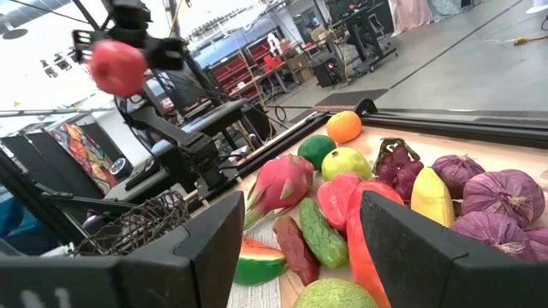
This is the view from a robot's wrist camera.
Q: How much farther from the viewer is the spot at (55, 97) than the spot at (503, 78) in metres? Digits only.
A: 1.467
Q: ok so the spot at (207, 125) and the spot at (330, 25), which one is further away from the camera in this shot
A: spot at (330, 25)
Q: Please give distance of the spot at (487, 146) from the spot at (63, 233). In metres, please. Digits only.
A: 0.870
